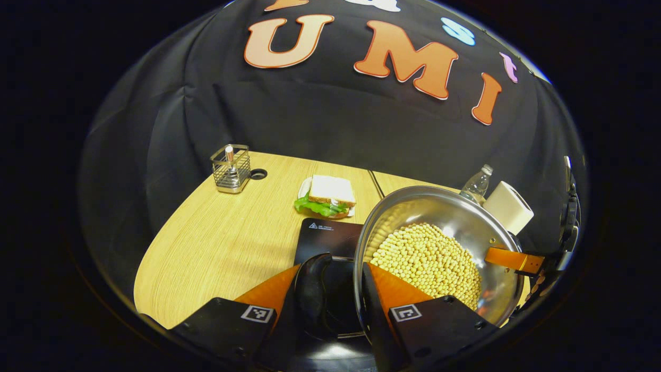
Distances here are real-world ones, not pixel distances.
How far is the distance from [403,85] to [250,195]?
588 millimetres

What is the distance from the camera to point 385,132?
1.803ft

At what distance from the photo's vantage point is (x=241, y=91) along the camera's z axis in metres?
0.47

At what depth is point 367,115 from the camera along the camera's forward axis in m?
0.52

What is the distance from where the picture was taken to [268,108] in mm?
526

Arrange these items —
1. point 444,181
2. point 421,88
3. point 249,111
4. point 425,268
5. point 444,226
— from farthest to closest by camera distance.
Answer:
point 444,181
point 249,111
point 421,88
point 444,226
point 425,268

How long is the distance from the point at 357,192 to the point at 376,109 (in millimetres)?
318

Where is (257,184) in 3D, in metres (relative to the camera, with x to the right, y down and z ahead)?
(-0.199, -0.006, 0.435)

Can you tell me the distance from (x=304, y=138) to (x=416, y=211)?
1.643 feet

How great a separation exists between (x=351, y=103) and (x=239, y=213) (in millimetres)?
486

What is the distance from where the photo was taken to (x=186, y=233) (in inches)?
9.73

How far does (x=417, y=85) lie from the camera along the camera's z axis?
1.339ft

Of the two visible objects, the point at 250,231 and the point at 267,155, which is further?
the point at 267,155

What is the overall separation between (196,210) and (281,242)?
9.20 inches

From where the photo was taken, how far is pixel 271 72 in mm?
424

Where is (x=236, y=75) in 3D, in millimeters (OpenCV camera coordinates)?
(-342, -463, 424)

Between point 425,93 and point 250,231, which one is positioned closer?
point 250,231

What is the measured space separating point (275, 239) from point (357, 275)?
0.771ft

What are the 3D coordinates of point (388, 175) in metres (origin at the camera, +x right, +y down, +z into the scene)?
(0.223, -0.045, 0.621)

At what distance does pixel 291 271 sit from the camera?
12.2cm

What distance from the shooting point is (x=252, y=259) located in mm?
249

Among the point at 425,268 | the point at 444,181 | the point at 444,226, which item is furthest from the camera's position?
the point at 444,181

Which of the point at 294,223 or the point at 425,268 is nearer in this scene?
the point at 425,268
